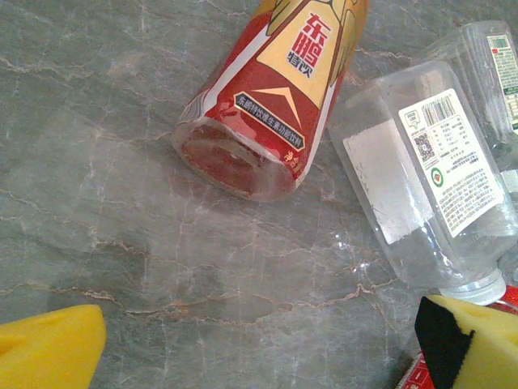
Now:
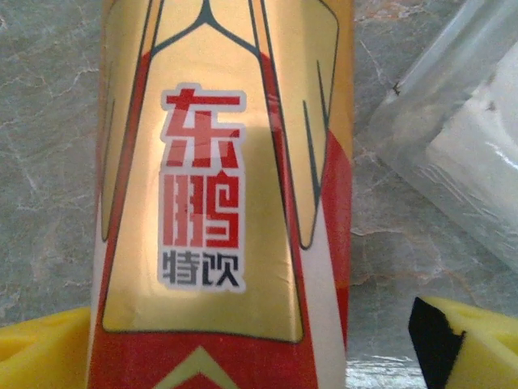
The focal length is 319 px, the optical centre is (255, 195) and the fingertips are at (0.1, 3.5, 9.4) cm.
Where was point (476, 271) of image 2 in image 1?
[347, 207]
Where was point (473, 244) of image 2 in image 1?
[351, 193]
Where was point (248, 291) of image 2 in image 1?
[311, 82]
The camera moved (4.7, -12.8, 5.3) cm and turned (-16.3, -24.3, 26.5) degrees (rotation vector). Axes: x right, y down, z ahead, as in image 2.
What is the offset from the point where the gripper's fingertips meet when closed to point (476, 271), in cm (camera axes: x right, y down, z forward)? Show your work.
Same point in image 1: (347, 207)
Lens distortion: small
Without the rotation = (347, 207) rotated by (16.3, 24.3, -26.5) degrees = (502, 12)
Disparity in y = 12 - 271 = -259 px
Pixels from centre = 12 - 195 = -183 px
Depth = (focal length * move down - pixels from centre * move ahead) / disparity = (319 * (-12.8) - (-183) * 5.3) / (-259) = (-4083.2 - (-969.9)) / (-259) = -3113.3 / (-259) = 12.0 cm
Right of the camera = (x - centre x) * depth / focal length = (476 - 255) * 12.0 / 319 = 8.3 cm
Down from the camera = (y - centre y) * depth / focal length = (271 - 195) * 12.0 / 319 = 2.9 cm
From the fingertips = (right, down, depth) - fingertips = (8.3, 2.9, 12.0) - (0.1, 3.5, 9.4) = (8.2, -0.6, 2.6) cm
If I closed now, would that point be between the fingertips? no
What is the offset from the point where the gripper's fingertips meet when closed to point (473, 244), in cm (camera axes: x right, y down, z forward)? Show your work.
Same point in image 1: (351, 193)
Lens distortion: small
Without the rotation = (351, 193) rotated by (16.3, 24.3, -26.5) degrees = (501, -10)
Disparity in y = -10 - 244 = -254 px
Pixels from centre = -10 - 195 = -205 px
Depth = (focal length * move down - pixels from centre * move ahead) / disparity = (319 * (-12.8) - (-205) * 5.3) / (-254) = (-4083.2 - (-1086.5)) / (-254) = -2996.7 / (-254) = 11.8 cm
Right of the camera = (x - centre x) * depth / focal length = (473 - 255) * 11.8 / 319 = 8.1 cm
Down from the camera = (y - centre y) * depth / focal length = (244 - 195) * 11.8 / 319 = 1.8 cm
From the fingertips = (right, down, depth) - fingertips = (8.1, 1.8, 11.8) - (0.1, 3.5, 9.4) = (8.0, -1.7, 2.4) cm
If I closed now, would that point be between the fingertips? no
